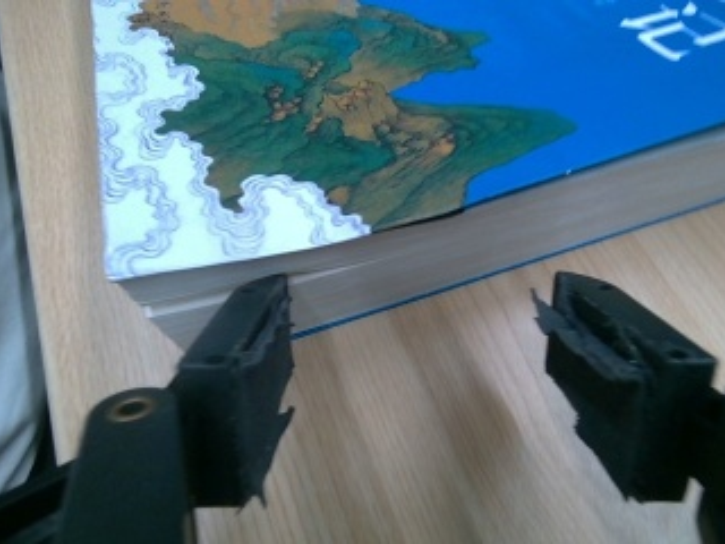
farther of the pale page block near (x=599, y=214) and pixel (x=436, y=248) - the pale page block near (x=599, y=214)
pixel (x=717, y=218) depth - 144 millimetres
dist pixel (x=463, y=164) to the pale page block near (x=599, y=214) - 44 millimetres
